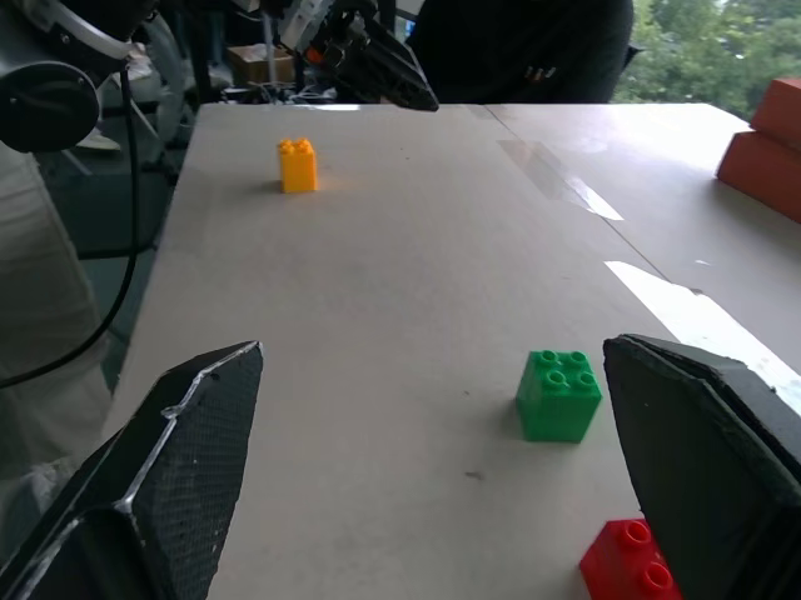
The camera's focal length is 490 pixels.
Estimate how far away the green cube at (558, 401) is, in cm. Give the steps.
Real size ≈ 4.6 cm
Edges: (557, 441), (560, 351)
Size in the image = √((560 − 557)² + (441 − 351)²) = 90 px
Distance = focal length × real size ÷ size in the image = 490 × 4.6 ÷ 90 = 25.0 cm
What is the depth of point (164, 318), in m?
0.319
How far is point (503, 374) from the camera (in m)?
0.291
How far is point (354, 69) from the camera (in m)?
0.367
